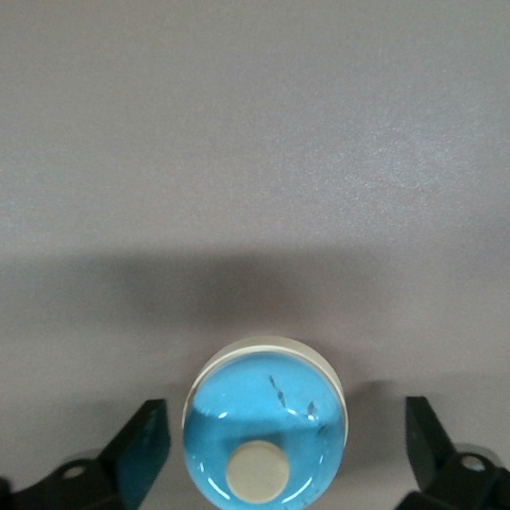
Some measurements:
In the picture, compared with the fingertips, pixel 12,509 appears lower.
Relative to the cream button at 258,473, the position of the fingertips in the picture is higher.
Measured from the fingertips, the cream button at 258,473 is 42 mm away.
